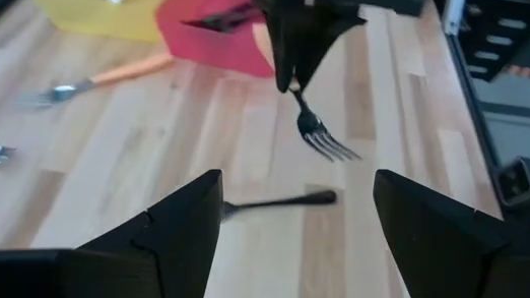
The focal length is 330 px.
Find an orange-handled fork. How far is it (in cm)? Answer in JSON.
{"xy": [142, 67], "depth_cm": 45.6}
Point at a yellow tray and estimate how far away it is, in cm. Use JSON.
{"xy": [81, 13], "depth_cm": 47.0}
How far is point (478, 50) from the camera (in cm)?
71.7
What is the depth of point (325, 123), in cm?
43.8
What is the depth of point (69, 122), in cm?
40.2
